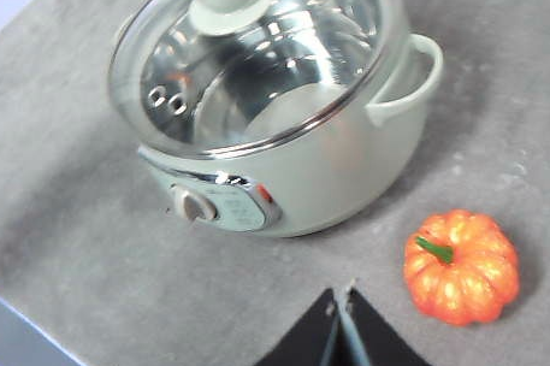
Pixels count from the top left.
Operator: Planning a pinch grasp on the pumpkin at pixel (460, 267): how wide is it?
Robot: Roughly 7.8 cm
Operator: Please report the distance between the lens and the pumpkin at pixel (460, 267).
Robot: Roughly 36.6 cm
